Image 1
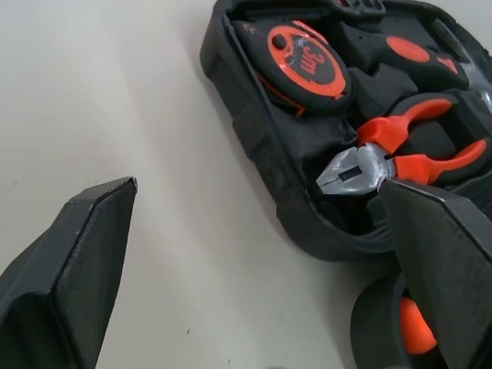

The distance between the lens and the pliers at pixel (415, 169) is 0.183 m.
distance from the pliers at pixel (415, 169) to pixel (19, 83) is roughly 0.185 m
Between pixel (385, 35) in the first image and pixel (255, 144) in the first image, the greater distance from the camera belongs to pixel (385, 35) in the first image.
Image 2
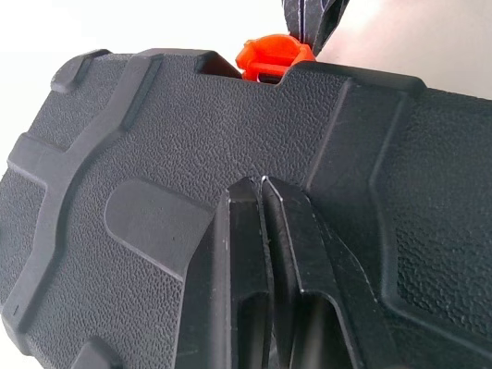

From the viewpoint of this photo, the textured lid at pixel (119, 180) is 0.131 m away.
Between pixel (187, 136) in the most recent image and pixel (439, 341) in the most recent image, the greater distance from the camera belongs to pixel (187, 136) in the most recent image.
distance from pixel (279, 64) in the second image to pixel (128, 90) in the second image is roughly 0.061 m
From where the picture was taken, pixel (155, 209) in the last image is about 0.117 m away.
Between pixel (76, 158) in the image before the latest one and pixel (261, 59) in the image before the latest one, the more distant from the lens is pixel (261, 59) in the image before the latest one.
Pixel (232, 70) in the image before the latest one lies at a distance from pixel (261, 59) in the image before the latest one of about 0.015 m.
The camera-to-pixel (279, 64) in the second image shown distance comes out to 0.136 m.
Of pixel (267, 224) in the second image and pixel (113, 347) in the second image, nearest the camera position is pixel (267, 224) in the second image.
